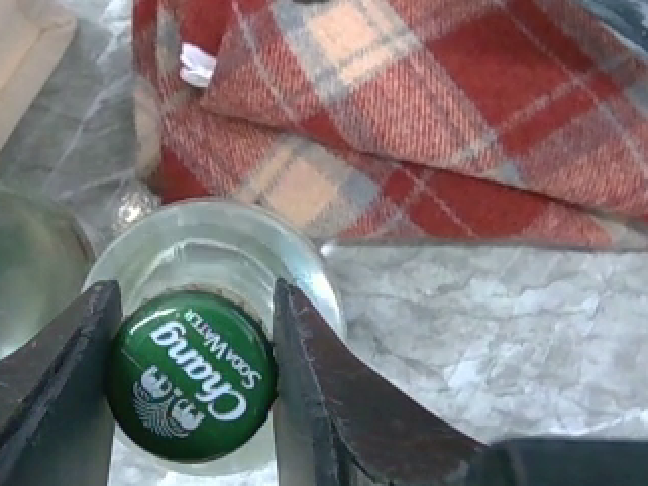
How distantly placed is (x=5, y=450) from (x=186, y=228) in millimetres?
87

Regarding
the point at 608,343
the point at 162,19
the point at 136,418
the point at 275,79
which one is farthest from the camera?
the point at 608,343

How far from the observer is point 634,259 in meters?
0.32

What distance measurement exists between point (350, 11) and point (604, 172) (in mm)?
104

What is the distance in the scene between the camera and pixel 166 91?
0.937ft

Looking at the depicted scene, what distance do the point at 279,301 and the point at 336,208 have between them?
0.15 meters

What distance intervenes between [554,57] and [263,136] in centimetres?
10.7

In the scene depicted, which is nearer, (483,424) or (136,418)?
(136,418)

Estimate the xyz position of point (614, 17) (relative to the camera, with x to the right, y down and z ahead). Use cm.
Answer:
(8.5, -6.6, 24.1)

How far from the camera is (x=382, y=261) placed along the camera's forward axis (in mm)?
311

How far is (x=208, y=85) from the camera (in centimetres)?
27.3

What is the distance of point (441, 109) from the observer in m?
0.28

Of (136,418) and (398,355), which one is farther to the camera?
(398,355)

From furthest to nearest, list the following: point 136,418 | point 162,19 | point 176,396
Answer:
point 162,19
point 176,396
point 136,418

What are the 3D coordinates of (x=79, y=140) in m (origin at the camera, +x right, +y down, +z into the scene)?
(-0.096, -0.040, 0.302)

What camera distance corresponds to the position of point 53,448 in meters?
0.07

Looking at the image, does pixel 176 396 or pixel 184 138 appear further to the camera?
pixel 184 138

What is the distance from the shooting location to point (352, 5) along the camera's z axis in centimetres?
28.4

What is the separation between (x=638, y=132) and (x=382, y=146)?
88 mm

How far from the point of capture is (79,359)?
0.340 ft

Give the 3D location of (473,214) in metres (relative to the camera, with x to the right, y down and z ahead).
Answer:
(0.053, -0.010, 0.294)

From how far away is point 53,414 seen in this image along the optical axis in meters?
0.08

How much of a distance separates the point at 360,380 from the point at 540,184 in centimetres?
20.5
